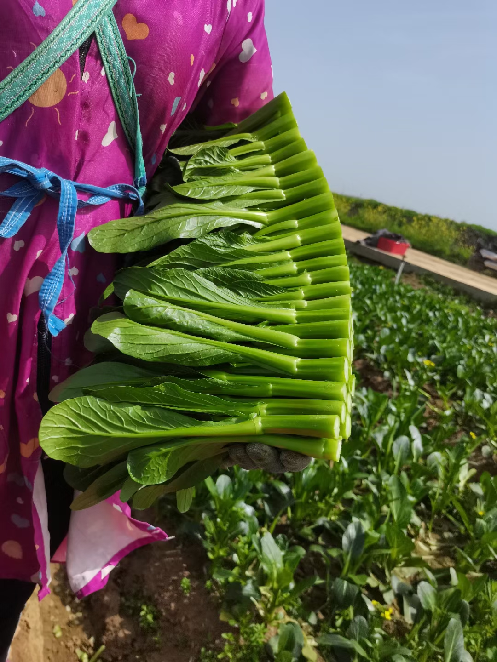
(1) does the thick green stalk at (276, 386) exceed 35 centimetres in distance from the camera
Solution: yes
(2) I'd like the distance from the camera to the spot at pixel (314, 269). (in cm) No need to be exact. Spell it out.
Solution: seventy-six centimetres
(3) Report the depth value at the harvested vegetable bundle at (215, 323). (in cm) No need to be exact. Spell it out.
Solution: sixty-eight centimetres
(4) Depth estimate for the teal lace strap at (122, 90), please. (in cm) No need to be exact. Spell it out.
Solution: sixty-two centimetres
(5) please estimate depth for the green leaf at (120, 429)
(in cm) No need to be exact. Spell it out.
Solution: sixty centimetres
(6) Need depth of the spot at pixel (103, 103) from the camera. (in cm) No need to be exact. Spell it out.
Solution: sixty-two centimetres
(7) How far off is the teal lace strap at (122, 90) from the thick green stalk at (276, 386)? (in cm) No need to be exact. Spell it out.
Solution: thirty-three centimetres
